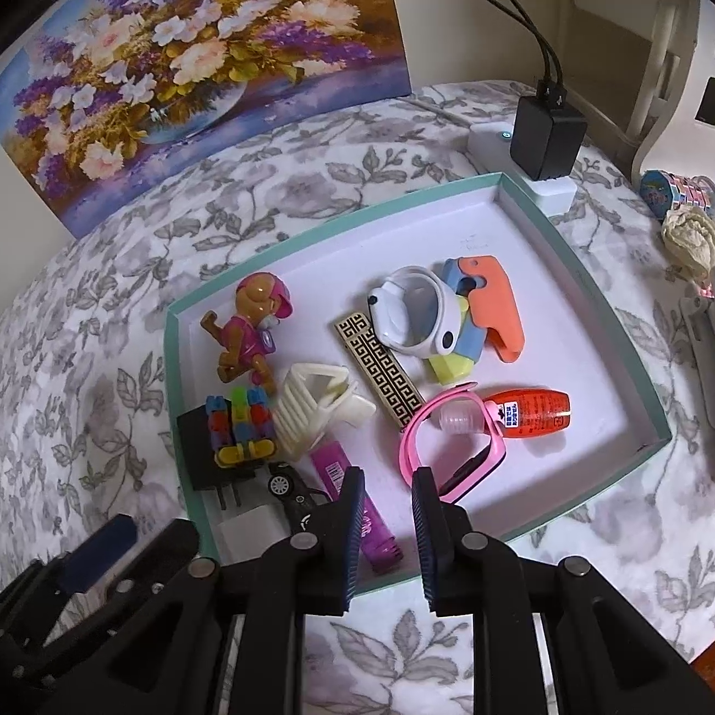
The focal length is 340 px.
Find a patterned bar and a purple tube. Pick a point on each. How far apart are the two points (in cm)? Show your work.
Patterned bar: at (377, 368), depth ≈ 19.8 cm
Purple tube: at (330, 461), depth ≈ 19.3 cm
Gap across the image ≈ 6.1 cm
Depth gap = 19.8 − 19.3 = 0.5 cm
Straight-line distance = √(gap across the image² + depth gap²) = √(6.1² + 0.5²) = 6.1 cm
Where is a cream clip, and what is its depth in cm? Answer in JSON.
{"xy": [317, 413], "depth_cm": 15.9}
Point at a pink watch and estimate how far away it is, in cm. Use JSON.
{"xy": [432, 434], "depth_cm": 19.9}
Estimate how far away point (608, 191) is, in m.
0.239
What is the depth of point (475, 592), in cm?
6.6
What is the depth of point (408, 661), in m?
0.159
